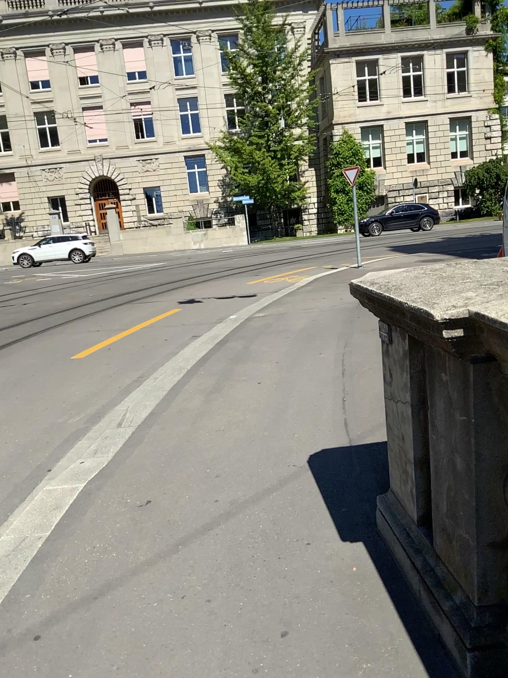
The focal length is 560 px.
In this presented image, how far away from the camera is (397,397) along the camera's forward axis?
1.95 m

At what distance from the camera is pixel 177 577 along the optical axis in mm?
2207

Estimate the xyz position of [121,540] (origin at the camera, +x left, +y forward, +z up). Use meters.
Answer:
(0.59, 2.51, -0.91)

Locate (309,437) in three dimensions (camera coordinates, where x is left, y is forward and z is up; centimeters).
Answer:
(-34, 351, -62)

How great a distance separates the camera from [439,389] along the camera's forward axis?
161 cm

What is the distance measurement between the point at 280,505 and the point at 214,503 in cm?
33

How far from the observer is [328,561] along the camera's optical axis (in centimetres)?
219

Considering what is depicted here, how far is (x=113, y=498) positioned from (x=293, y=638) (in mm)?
1400

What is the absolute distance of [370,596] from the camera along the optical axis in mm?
1971

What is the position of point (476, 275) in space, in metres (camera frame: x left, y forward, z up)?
(-0.67, 1.71, 0.19)

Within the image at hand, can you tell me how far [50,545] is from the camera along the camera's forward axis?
2.53 m

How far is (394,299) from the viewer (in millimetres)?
1629

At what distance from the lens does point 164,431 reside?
381 centimetres

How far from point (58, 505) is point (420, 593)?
214cm

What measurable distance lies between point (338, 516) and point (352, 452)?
0.67 m

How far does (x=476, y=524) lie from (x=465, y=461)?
18cm

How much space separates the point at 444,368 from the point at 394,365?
40cm

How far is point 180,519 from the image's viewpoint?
263 cm
